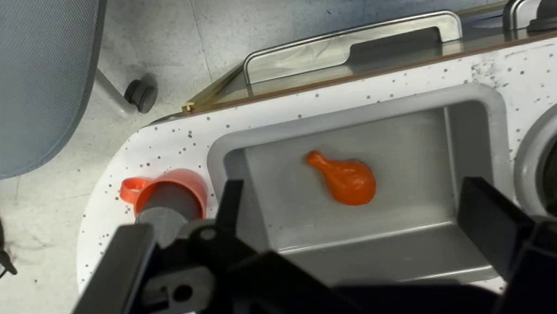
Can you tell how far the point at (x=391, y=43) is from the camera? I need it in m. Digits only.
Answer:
0.419
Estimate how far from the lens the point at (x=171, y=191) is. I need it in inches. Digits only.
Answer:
12.1
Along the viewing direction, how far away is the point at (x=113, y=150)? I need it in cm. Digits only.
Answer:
90.3
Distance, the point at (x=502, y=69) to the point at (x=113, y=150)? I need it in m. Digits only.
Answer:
0.812
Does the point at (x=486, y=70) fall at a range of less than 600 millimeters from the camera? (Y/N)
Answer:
Y
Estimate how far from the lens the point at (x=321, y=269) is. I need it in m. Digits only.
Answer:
0.406
